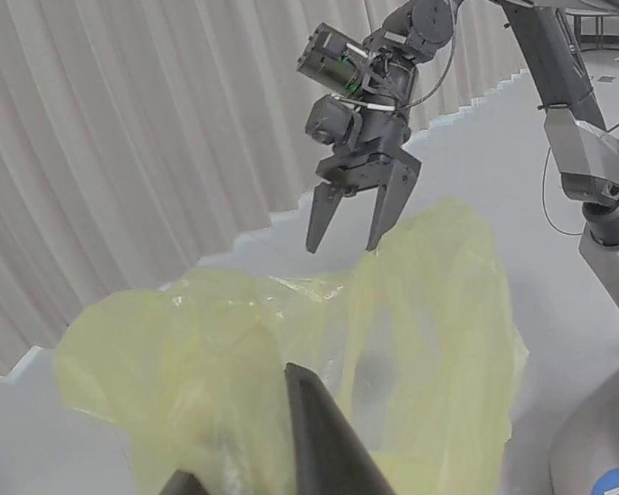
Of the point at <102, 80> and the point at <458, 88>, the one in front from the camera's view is the point at <102, 80>.
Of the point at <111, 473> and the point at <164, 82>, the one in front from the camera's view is the point at <111, 473>.
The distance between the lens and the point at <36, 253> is 1087 millimetres.
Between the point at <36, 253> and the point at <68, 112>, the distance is 494 millimetres.
